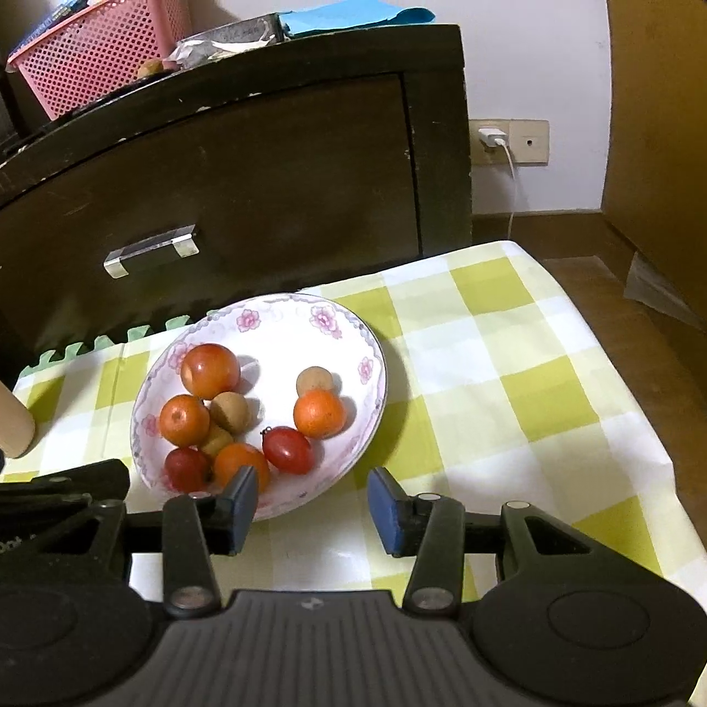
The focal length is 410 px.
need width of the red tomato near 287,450 To grasp the red tomato near 287,450, the gripper must open about 3.0 centimetres.
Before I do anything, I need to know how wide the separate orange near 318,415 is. To fit around the separate orange near 318,415, the fingers should spread 3.2 centimetres.
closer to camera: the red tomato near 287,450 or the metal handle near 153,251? In the comparison between the red tomato near 287,450 and the metal handle near 153,251, the closer to the camera is the red tomato.
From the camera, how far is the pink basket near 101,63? The camera sees the pink basket near 101,63 at a depth of 35.0 centimetres.
